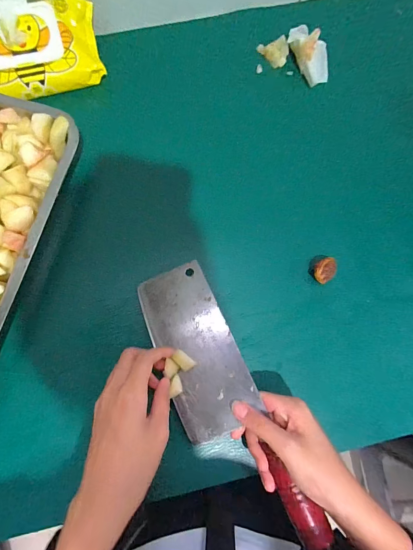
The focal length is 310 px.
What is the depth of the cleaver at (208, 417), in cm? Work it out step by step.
Edges: (168, 270), (311, 549)
Physical span ~ 32.0 cm
Apparent span = sqrt((311 - 168)**2 + (549 - 270)**2) = 314 px
Depth = focal length * physical span / apparent span = 310 * 32.0 / 314 = 31.6 cm
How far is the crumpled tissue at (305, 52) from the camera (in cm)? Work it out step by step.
Edges: (299, 25), (324, 83)
Physical span ~ 8.4 cm
Apparent span = sqrt((324 - 299)**2 + (83 - 25)**2) = 63 px
Depth = focal length * physical span / apparent span = 310 * 8.4 / 63 = 41.3 cm
